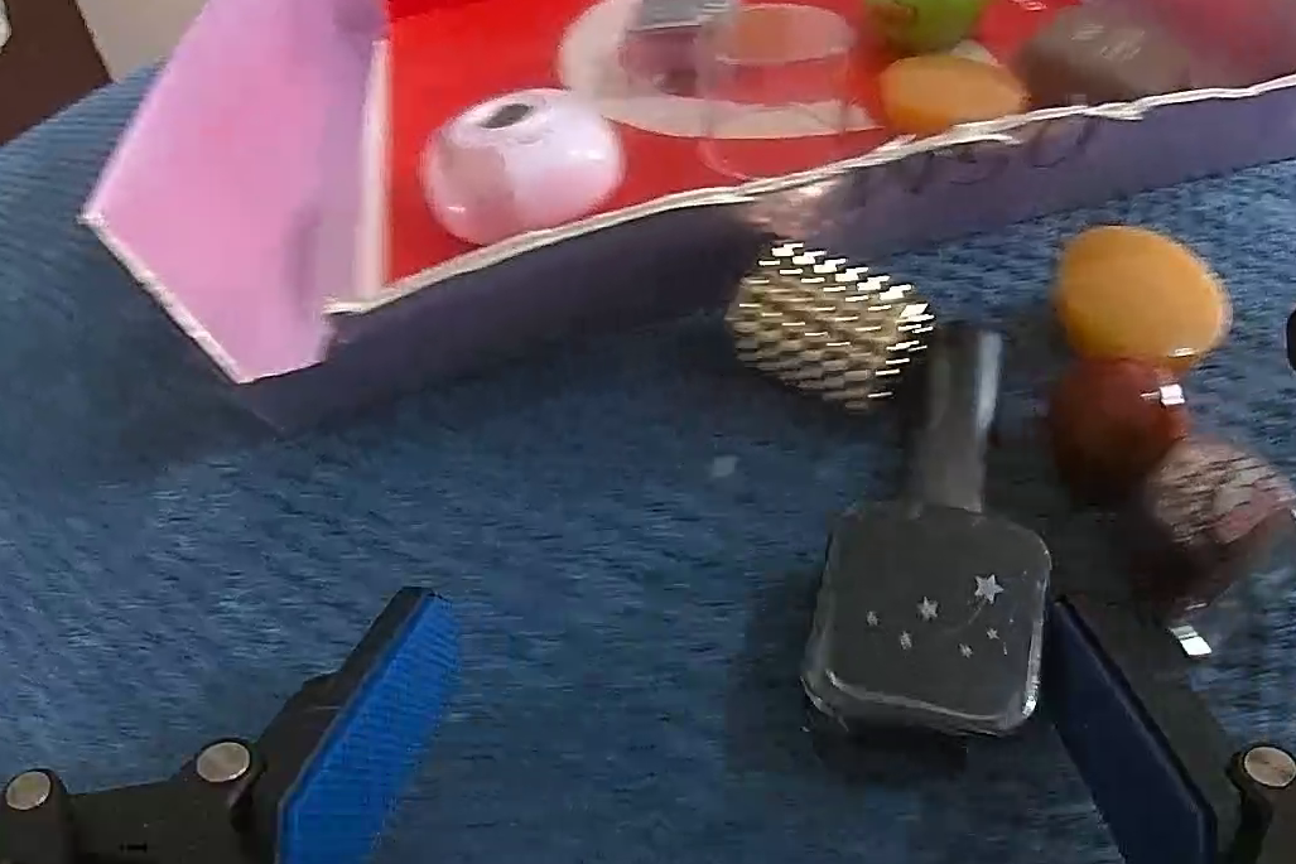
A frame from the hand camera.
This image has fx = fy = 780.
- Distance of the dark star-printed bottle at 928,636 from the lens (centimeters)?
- Approximately 10.1 centimeters.
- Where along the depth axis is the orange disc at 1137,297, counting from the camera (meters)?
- Approximately 0.137 meters.
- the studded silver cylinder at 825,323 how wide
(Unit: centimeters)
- Approximately 3.5 centimeters.
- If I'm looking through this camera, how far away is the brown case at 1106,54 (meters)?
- Approximately 0.192 meters.
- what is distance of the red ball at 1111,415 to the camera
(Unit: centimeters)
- Approximately 11.8 centimeters.
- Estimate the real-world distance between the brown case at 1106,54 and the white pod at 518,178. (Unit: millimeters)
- Approximately 164 millimeters.
